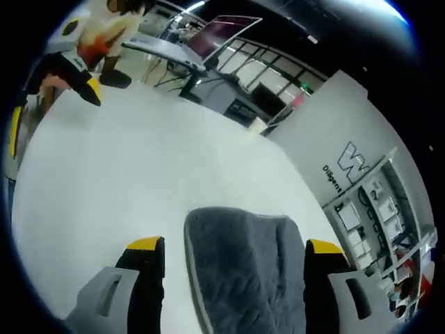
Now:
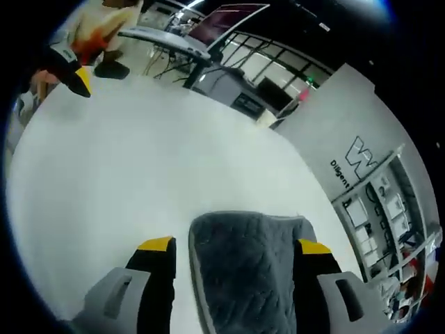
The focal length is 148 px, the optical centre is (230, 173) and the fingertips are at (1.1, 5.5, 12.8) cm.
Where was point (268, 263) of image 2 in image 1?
[251, 253]
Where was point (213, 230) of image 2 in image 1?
[203, 224]
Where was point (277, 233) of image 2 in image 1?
[261, 230]
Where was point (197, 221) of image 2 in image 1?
[191, 214]
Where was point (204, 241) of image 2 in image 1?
[197, 234]
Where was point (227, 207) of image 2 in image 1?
[217, 203]
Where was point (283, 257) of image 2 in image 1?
[266, 251]
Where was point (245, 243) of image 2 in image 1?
[232, 236]
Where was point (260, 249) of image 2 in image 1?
[246, 243]
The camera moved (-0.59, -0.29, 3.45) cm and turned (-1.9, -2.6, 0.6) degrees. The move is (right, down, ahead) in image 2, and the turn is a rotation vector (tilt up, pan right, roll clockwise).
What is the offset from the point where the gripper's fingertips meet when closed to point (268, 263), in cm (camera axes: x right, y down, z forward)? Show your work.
Same point in image 1: (251, 253)
Lens distortion: too large to triangulate
Depth by eye ≈ 14.4 cm
Right of the camera ≈ 4.3 cm
Down from the camera ≈ 10.4 cm
Offset = (right, down, depth) - fingertips = (4.3, 10.4, 14.4) - (1.1, 5.5, 12.8) = (3.2, 4.9, 1.6) cm
Would the fingertips close on that exact spot? no
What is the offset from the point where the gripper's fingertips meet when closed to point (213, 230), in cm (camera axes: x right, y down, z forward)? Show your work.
Same point in image 1: (203, 224)
Lens distortion: too large to triangulate
Depth by eye ≈ 15.2 cm
Right of the camera ≈ -1.9 cm
Down from the camera ≈ 6.2 cm
Offset = (right, down, depth) - fingertips = (-1.9, 6.2, 15.2) - (1.1, 5.5, 12.8) = (-3.0, 0.7, 2.4) cm
Would the fingertips close on that exact spot? no
